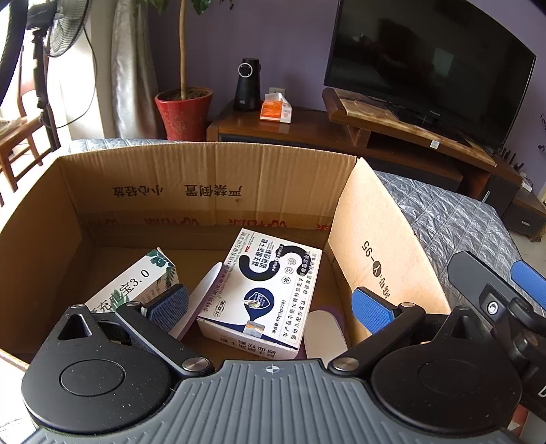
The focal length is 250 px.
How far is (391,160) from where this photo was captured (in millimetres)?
882

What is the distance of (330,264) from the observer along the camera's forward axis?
323mm

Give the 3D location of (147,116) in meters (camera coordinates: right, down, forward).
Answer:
(-0.550, -0.505, 0.950)

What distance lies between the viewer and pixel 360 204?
24.1 cm

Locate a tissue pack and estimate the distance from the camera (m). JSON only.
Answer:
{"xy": [276, 109], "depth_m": 0.941}

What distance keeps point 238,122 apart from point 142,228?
78.0cm

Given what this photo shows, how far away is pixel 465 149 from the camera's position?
0.82 meters

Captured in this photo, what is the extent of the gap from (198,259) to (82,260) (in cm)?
15.9

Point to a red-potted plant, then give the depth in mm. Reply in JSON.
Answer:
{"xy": [184, 113], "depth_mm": 862}

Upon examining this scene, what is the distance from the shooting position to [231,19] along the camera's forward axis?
2.914 feet

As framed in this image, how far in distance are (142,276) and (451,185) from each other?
1176 mm

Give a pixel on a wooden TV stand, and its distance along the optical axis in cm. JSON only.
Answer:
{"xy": [307, 126], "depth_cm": 99.4}

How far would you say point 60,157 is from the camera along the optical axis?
0.666 ft

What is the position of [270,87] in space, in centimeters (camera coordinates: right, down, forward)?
(-0.8, -72.1, 114.5)

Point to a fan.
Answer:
[57,30]

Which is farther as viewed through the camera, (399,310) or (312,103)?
(312,103)

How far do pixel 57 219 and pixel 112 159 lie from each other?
0.313ft

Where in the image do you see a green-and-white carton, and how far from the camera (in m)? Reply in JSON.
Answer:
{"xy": [136, 283], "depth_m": 0.185}

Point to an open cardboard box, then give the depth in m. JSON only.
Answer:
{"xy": [212, 160], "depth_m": 0.245}

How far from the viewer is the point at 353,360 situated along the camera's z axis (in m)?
0.06

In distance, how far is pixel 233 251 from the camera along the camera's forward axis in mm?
262

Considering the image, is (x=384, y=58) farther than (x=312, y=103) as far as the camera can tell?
No

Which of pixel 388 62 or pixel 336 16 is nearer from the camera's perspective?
pixel 336 16
